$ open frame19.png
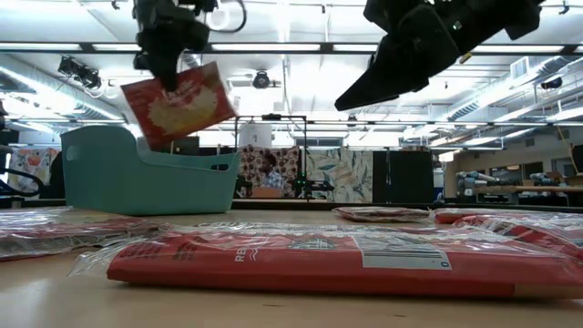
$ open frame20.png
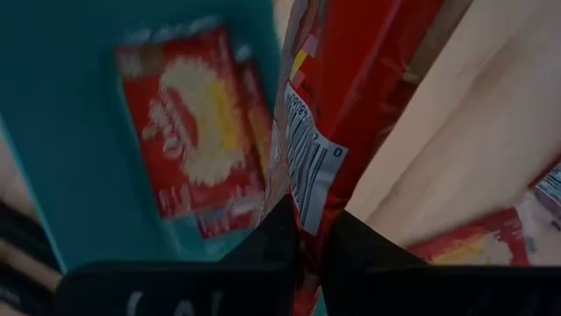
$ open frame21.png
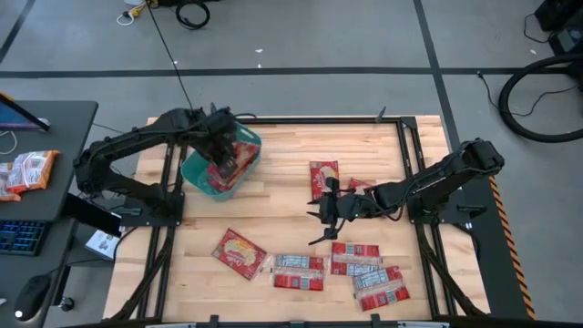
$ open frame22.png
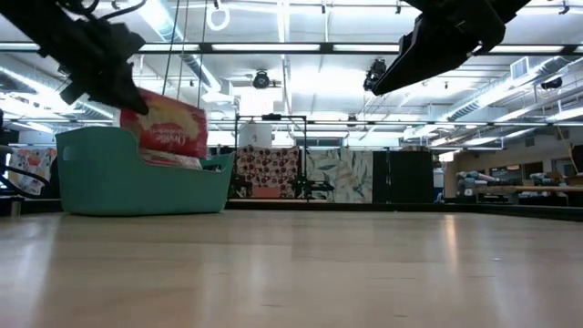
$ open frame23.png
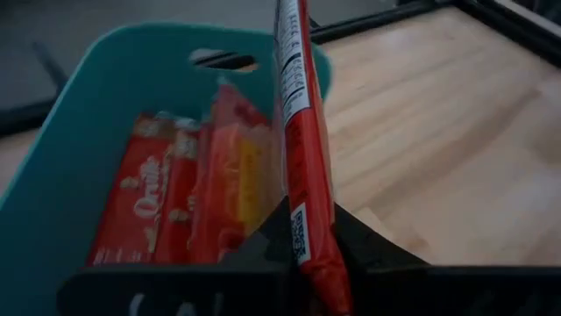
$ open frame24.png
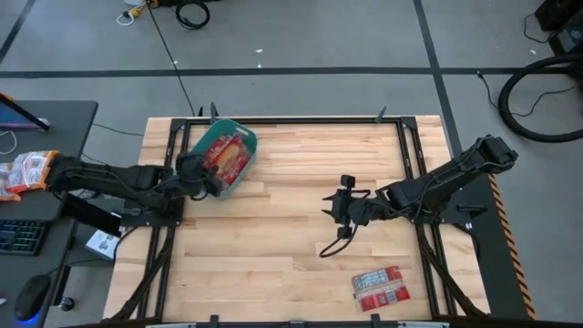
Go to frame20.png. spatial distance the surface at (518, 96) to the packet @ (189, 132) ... 33.7 cm.
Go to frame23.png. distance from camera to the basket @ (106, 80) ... 21.9 cm.
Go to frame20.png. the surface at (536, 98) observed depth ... 29.9 cm.
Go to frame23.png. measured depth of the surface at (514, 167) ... 34.2 cm.
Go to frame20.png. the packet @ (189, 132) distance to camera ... 25.0 cm.
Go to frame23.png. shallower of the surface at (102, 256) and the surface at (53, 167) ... The surface at (53, 167).
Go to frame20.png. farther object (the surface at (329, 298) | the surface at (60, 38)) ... The surface at (60, 38).
